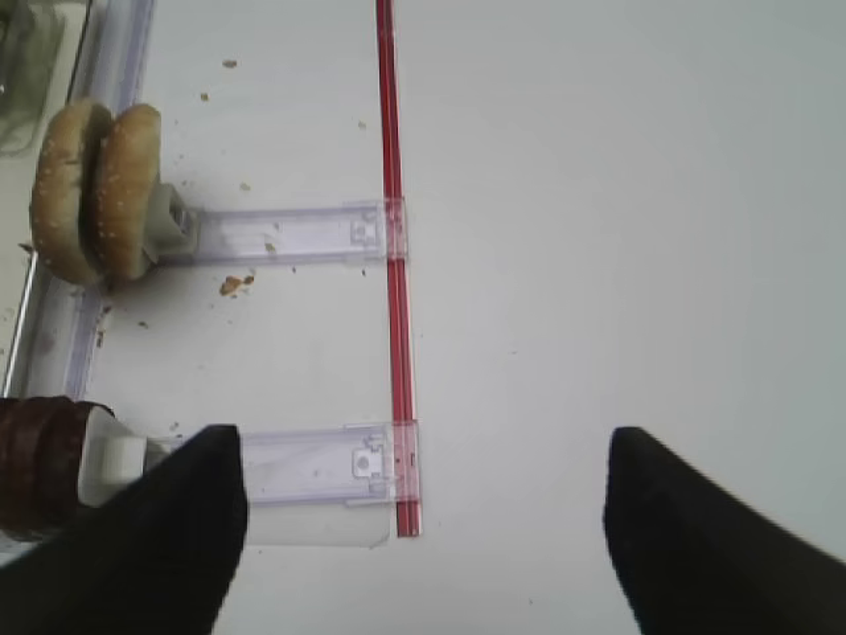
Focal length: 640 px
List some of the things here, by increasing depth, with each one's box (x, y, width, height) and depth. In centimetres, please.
- brown burger patty: [0, 401, 28, 136], 25.2 cm
- brown burger patty: [36, 402, 57, 125], 25.3 cm
- clear plastic holder: [242, 422, 178, 85], 31.6 cm
- brown crumb: [219, 276, 24, 20], 35.6 cm
- clear plastic container: [0, 0, 63, 155], 39.9 cm

